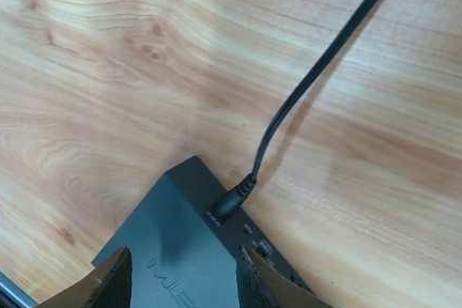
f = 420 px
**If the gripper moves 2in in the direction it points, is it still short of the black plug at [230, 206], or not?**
nope

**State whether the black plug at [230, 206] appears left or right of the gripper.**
Right.

